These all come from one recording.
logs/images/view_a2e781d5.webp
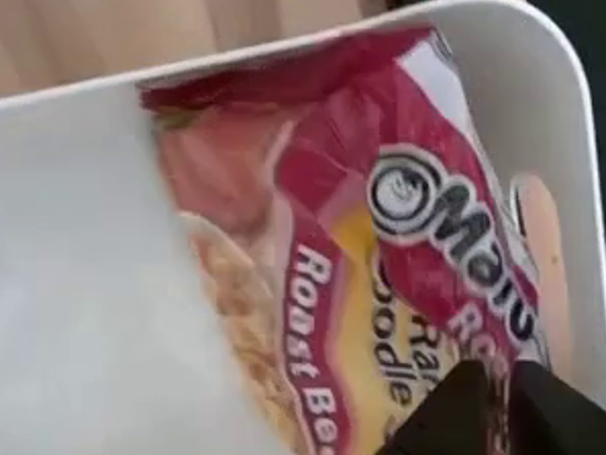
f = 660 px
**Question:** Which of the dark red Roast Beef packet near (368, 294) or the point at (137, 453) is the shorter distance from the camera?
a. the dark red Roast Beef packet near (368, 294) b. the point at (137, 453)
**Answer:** a

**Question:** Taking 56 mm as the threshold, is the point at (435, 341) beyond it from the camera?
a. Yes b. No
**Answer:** a

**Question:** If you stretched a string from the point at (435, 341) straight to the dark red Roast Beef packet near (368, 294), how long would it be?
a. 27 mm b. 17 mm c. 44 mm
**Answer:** b

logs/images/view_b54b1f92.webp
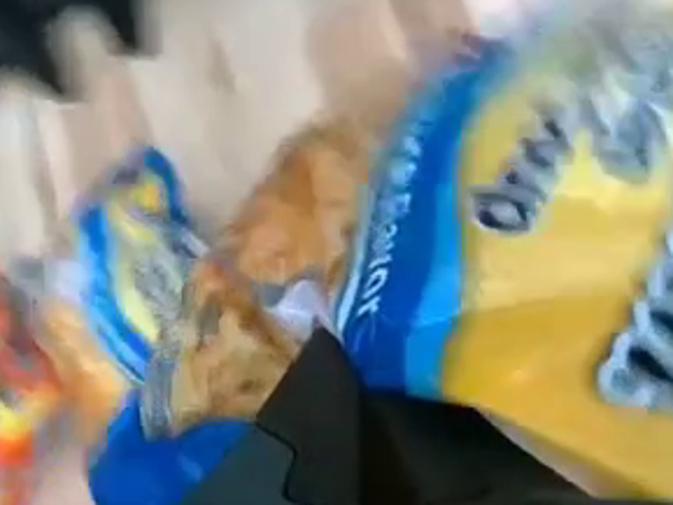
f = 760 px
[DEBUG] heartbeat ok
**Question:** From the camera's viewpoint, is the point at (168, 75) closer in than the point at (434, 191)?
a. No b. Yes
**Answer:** a

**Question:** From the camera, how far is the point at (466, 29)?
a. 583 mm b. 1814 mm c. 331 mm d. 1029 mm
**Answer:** c

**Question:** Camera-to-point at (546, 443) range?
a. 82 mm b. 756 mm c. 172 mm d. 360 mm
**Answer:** a

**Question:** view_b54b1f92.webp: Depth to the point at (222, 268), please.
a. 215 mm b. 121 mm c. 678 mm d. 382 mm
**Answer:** b

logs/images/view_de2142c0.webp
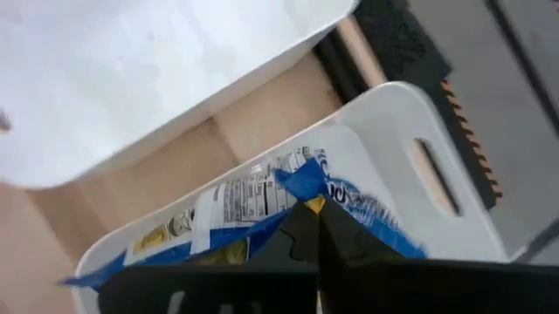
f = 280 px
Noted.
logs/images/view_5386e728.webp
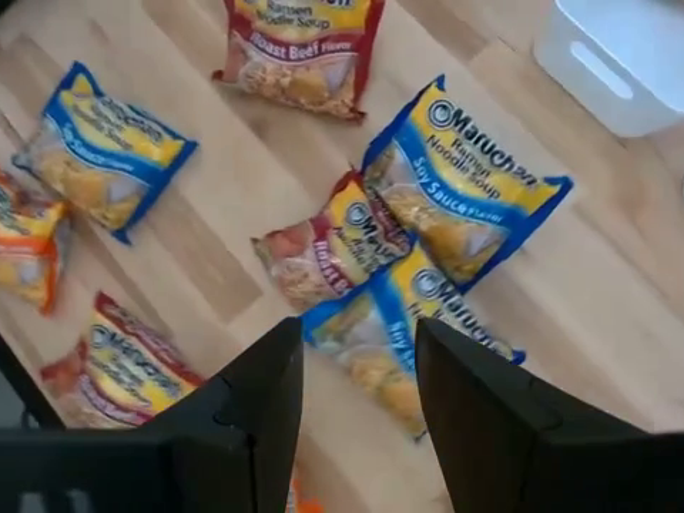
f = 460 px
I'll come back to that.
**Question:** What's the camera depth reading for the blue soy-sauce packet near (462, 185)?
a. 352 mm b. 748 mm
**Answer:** a

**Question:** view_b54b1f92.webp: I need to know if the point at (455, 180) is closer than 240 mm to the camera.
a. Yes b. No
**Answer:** a

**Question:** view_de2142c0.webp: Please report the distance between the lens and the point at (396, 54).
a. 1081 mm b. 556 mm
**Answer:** b

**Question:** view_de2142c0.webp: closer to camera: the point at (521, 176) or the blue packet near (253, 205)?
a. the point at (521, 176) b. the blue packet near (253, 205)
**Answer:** b

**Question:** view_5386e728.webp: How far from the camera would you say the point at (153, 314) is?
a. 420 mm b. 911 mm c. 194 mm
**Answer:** a

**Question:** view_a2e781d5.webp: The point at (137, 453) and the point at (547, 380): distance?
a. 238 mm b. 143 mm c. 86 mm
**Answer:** b

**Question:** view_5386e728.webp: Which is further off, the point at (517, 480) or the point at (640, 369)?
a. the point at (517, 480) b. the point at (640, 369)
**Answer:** b

